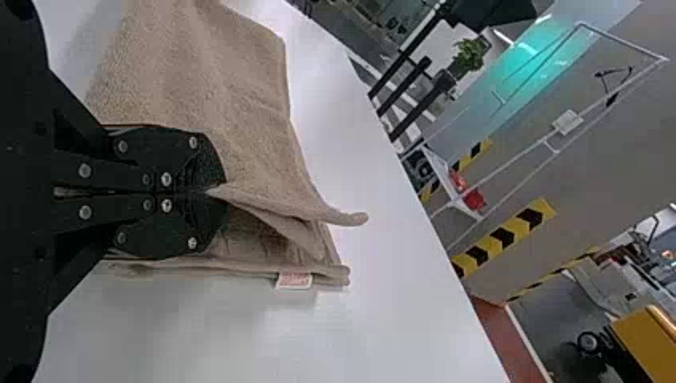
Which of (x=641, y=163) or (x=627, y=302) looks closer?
(x=641, y=163)

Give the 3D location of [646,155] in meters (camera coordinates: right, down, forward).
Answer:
(1.559, -0.177, 1.762)

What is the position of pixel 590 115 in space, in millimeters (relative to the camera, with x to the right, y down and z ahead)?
(1373, -412, 1902)

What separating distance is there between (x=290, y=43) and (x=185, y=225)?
0.55m

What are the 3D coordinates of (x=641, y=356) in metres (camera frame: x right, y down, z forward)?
(2.541, 1.418, 2.929)

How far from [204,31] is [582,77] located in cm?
233.8

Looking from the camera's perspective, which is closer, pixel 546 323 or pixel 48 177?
pixel 48 177

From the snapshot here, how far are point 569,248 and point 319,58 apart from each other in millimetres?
2264

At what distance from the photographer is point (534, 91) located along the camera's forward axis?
7.375 ft

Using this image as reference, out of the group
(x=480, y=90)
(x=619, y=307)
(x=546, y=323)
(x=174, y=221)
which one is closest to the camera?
(x=174, y=221)

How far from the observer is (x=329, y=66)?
2.329ft

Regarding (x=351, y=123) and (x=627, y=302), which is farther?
(x=627, y=302)

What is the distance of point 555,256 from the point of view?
2285 mm

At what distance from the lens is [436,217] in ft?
8.02

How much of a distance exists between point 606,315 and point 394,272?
6494mm

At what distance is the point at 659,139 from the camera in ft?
5.58

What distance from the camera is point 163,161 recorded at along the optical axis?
158mm

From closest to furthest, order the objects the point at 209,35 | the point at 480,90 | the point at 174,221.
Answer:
the point at 174,221 → the point at 209,35 → the point at 480,90

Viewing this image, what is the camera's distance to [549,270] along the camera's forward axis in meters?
2.39

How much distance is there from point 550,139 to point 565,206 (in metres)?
0.41

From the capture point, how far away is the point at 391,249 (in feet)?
1.18

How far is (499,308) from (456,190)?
1.19 metres

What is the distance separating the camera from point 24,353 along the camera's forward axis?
9.3cm
